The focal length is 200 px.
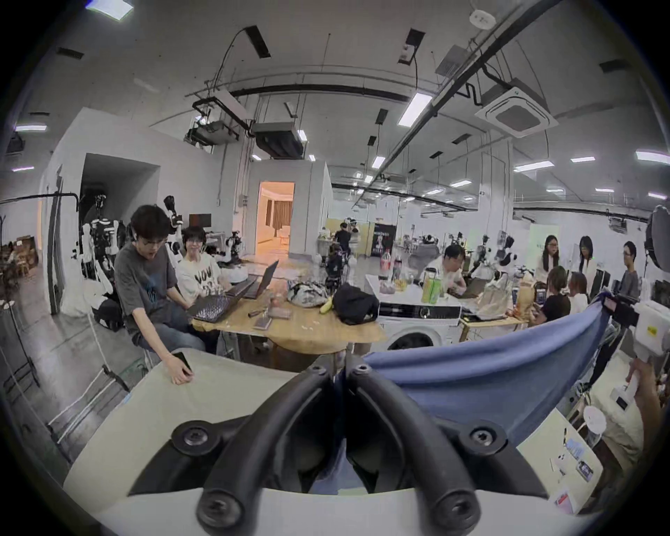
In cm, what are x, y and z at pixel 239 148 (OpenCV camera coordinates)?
(-272.2, -342.4, 456.6)

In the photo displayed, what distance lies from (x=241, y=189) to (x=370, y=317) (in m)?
5.63

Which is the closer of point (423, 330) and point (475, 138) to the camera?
point (423, 330)

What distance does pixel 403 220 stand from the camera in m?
7.49

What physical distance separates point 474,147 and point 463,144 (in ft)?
1.88

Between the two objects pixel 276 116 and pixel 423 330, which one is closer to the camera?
pixel 423 330

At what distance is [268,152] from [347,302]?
17.601 feet

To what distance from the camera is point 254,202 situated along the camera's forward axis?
5493mm

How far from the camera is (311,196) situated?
221.48 inches

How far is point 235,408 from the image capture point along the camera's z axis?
557 millimetres

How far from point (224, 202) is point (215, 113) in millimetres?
2485

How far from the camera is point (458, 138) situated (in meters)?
5.37

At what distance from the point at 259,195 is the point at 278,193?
2.460 feet

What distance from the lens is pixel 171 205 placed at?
93.17 inches

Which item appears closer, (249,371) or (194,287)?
(249,371)

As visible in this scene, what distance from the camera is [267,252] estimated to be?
6.26 metres

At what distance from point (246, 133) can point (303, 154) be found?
6.104 ft

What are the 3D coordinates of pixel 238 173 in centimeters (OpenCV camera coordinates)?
(-275.6, -271.3, 479.9)

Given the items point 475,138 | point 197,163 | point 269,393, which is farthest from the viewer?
point 475,138

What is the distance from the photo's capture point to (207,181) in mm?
4382

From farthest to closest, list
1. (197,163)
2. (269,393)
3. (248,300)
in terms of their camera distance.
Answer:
1. (197,163)
2. (248,300)
3. (269,393)

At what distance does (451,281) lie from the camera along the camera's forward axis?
1722 mm

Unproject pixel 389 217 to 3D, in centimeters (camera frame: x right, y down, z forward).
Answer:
(223.4, -208.1, 776.8)
